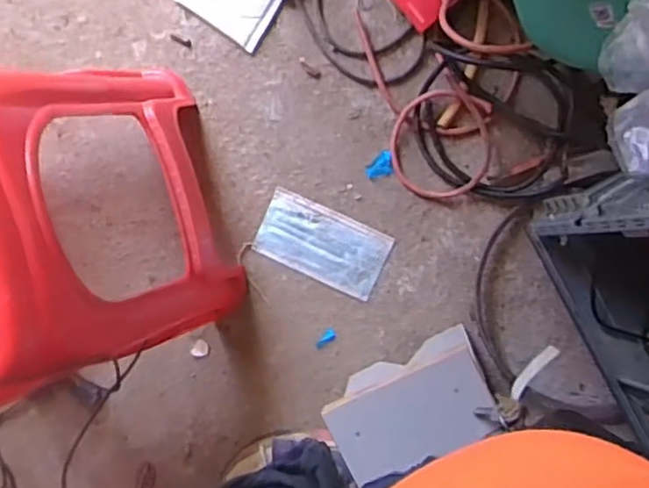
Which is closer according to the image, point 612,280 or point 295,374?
point 612,280

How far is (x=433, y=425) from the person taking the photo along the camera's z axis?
2.272ft

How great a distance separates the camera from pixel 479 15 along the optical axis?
828 mm

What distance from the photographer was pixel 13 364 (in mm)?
505

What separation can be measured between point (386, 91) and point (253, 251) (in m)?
0.279

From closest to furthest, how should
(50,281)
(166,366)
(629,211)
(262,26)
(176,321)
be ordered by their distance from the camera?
(50,281) → (629,211) → (176,321) → (262,26) → (166,366)

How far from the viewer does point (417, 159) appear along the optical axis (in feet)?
2.847

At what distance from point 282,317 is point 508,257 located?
1.039 feet

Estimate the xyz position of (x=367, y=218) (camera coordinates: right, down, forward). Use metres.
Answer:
(0.058, -0.035, 0.895)

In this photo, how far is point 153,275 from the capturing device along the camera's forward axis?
3.072ft

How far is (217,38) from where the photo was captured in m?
0.874

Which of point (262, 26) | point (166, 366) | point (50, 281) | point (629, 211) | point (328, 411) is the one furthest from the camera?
point (166, 366)

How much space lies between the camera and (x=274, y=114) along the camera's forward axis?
886mm

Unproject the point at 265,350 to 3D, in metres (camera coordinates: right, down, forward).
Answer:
(-0.084, 0.150, 0.928)

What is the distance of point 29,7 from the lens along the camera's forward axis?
90.4 centimetres

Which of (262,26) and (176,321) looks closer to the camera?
(176,321)

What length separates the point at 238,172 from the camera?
2.958ft

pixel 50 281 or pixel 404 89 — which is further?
pixel 404 89

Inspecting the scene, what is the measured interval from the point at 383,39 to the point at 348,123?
116 mm

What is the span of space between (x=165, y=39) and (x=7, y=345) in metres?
0.525

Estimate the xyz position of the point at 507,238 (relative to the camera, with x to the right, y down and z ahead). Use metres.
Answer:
(0.240, -0.007, 0.863)

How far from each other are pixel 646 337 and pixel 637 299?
0.156 ft

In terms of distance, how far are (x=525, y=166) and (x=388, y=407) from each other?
1.161ft
